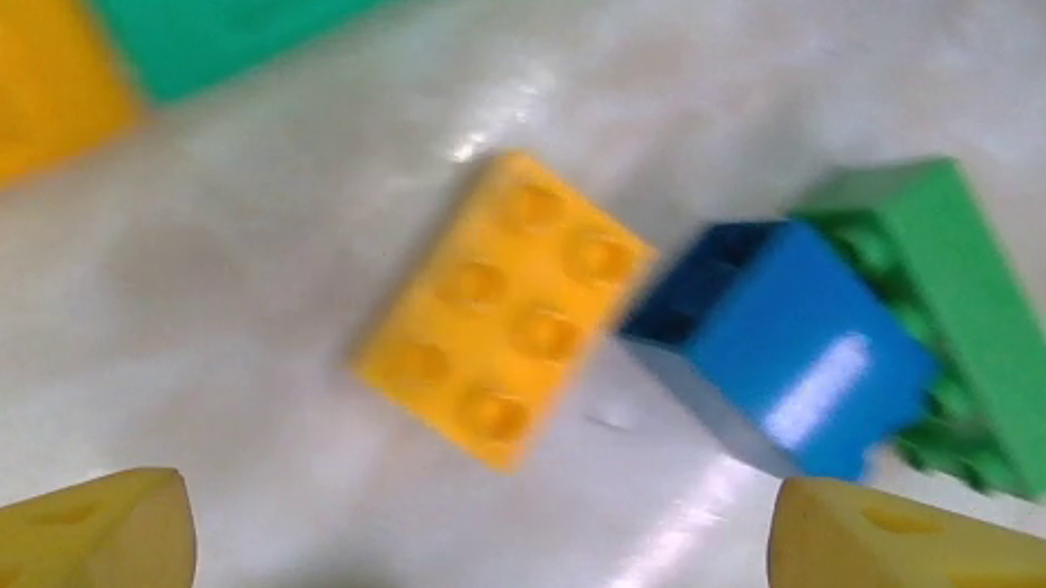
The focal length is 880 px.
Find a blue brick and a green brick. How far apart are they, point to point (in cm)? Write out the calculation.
Blue brick: at (791, 346), depth ≈ 14.8 cm
Green brick: at (969, 324), depth ≈ 15.6 cm
Gap across the image ≈ 3.5 cm
Depth gap = 15.6 − 14.8 = 0.8 cm
Total distance = √(gap across the image² + depth gap²) = √(3.5² + 0.8²) = 3.6 cm
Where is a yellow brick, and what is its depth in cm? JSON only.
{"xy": [501, 306], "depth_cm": 14.9}
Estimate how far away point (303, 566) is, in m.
0.158
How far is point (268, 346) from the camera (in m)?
0.159
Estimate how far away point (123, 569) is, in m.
0.077
